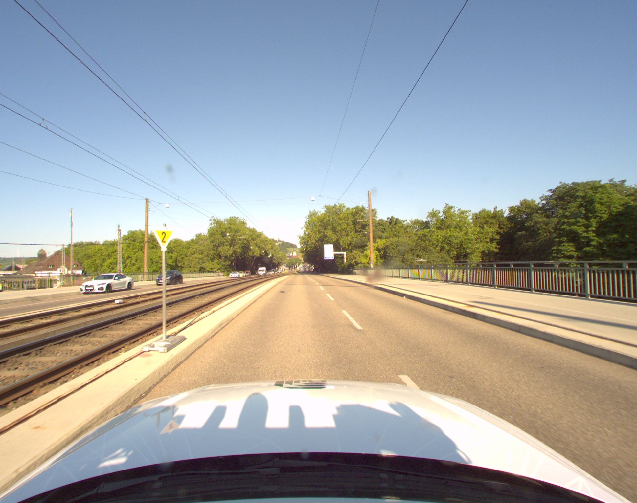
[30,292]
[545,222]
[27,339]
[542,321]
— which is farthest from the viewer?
[545,222]

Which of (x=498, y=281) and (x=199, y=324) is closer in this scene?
(x=199, y=324)

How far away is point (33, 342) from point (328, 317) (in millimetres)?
6386

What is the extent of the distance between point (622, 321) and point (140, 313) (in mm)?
11705

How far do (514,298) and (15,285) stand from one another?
98.8ft

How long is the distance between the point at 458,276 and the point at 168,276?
2817 cm

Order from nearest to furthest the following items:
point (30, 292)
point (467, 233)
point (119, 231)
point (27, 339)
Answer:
1. point (27, 339)
2. point (30, 292)
3. point (467, 233)
4. point (119, 231)

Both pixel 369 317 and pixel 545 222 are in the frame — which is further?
pixel 545 222

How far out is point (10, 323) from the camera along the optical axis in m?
7.95

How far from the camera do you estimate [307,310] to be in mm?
10139

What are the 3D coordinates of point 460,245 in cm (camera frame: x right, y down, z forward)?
(2517, -98, 5957)

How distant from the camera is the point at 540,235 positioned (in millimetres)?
55820

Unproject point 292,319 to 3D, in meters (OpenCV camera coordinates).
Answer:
(-0.73, 1.80, 8.45)

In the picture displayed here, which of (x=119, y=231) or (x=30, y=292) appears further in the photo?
(x=119, y=231)

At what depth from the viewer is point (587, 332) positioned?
6157mm

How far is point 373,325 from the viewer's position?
25.0ft

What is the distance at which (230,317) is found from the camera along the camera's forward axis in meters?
8.32

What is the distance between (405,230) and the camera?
63700mm

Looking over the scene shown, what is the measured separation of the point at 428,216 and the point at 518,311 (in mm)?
51231

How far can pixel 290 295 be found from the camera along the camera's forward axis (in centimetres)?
1509

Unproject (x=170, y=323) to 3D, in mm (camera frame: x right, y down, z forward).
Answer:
(-3698, 1756, 7605)

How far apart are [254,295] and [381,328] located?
7.35 m

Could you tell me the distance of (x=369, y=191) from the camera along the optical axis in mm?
43621
